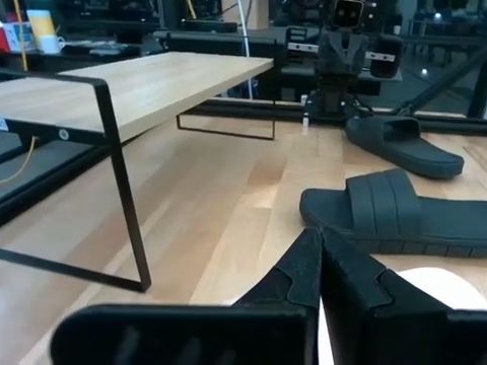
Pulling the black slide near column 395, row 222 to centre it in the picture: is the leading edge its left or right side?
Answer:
left
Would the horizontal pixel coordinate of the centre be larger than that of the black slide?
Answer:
no
